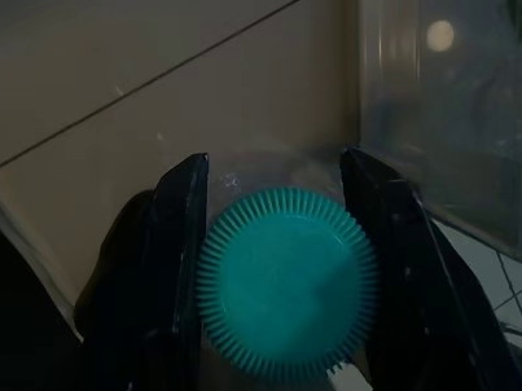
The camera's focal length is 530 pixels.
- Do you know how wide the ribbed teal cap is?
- about 2.7 cm
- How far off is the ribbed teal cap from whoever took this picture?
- about 8.0 cm
